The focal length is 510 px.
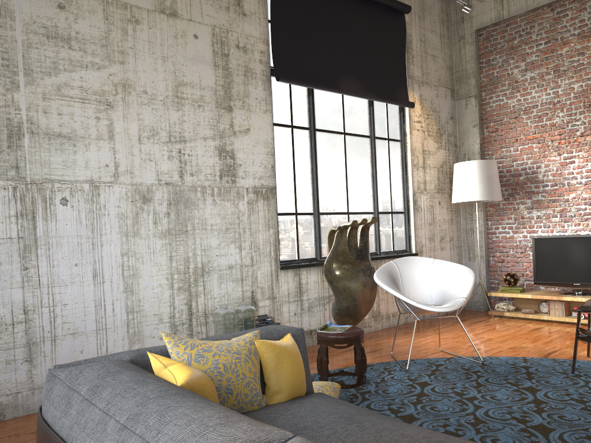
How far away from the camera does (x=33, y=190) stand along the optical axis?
4127 millimetres

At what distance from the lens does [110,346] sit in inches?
177

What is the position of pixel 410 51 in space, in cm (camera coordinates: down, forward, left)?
(-271, 744, -167)

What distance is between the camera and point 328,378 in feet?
15.3

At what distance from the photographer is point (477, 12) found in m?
7.85

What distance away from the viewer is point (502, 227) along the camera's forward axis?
7.78m

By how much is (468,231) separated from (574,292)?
5.80ft

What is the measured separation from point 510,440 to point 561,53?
594 cm

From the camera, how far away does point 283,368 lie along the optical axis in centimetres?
235

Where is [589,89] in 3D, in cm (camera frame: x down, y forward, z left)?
(-198, 679, -390)

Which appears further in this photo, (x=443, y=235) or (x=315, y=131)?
(x=443, y=235)

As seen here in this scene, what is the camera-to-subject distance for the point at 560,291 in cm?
713

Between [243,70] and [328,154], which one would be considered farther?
[328,154]

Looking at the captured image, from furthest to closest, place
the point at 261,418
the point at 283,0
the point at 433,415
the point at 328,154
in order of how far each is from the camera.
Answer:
the point at 328,154
the point at 283,0
the point at 433,415
the point at 261,418

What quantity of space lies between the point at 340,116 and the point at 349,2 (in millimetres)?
1464

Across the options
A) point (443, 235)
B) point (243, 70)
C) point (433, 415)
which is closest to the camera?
point (433, 415)

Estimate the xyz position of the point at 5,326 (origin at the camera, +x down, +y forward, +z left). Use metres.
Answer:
(0.69, 3.97, 2.25)

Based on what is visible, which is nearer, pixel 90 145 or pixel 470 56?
pixel 90 145

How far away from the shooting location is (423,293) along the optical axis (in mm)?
5384

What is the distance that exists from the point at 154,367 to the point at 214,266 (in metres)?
3.21

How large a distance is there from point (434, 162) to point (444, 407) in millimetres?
4771

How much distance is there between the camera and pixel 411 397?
401 centimetres

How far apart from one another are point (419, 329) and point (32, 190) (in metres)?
4.83
